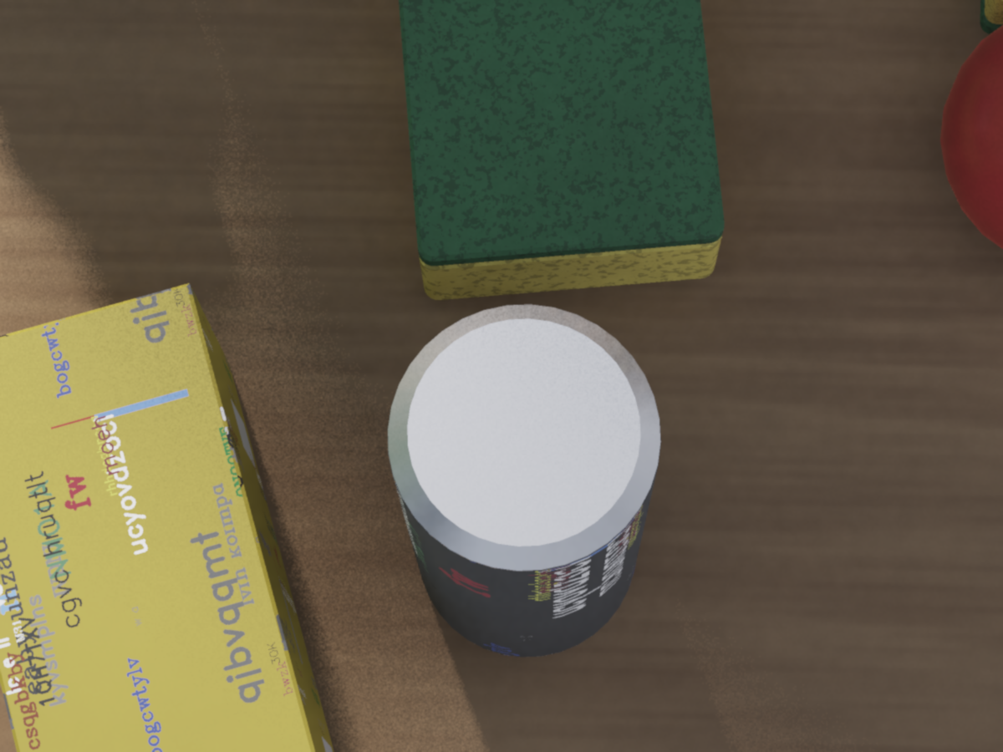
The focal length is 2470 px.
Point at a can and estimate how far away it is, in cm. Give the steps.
Location: (525, 475)
Opposite edges: (403, 510), (659, 446)
Size in pixels = √((659 − 403)² + (510 − 446)²) = 264 px
Actual size ≈ 5.1 cm
Depth = focal length × actual size / size in pixels = 2470 × 5.1 / 264 = 47.7 cm
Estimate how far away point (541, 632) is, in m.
0.556
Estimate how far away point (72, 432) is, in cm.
53.8
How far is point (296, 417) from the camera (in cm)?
61.5
